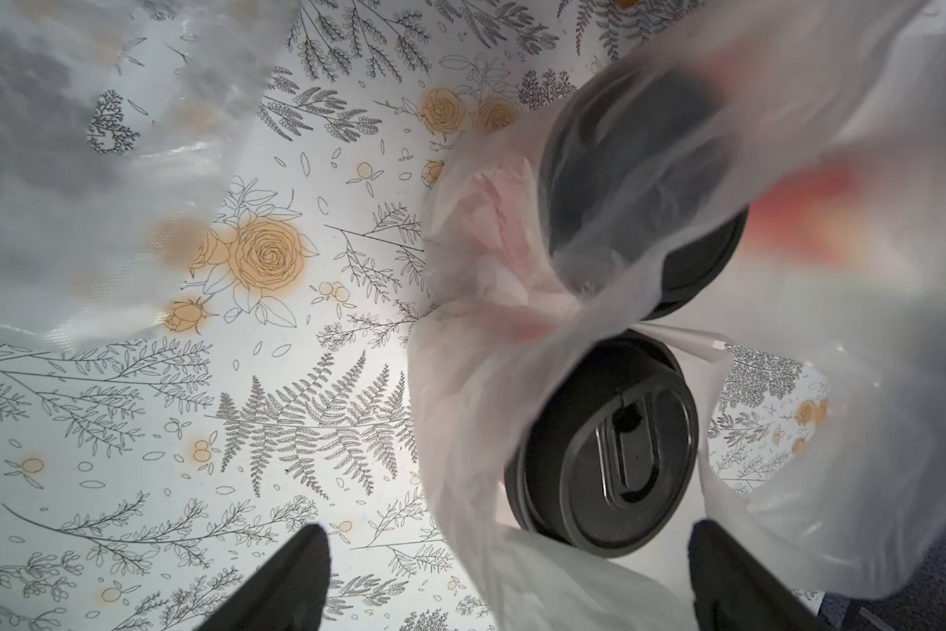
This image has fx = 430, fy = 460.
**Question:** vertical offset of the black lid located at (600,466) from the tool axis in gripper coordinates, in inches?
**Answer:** Down: 1.2 inches.

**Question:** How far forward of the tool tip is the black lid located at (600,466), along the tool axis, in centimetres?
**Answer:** Approx. 4.8 centimetres.

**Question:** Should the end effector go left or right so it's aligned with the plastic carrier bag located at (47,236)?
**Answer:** Left.

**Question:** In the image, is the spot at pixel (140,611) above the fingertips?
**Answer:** No.

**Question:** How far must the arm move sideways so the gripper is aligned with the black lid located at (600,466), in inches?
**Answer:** Right: 1.4 inches.

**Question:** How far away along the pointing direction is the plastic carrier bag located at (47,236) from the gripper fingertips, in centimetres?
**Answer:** Approx. 15.1 centimetres.

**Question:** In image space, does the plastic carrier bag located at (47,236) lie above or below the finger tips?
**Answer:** Above.

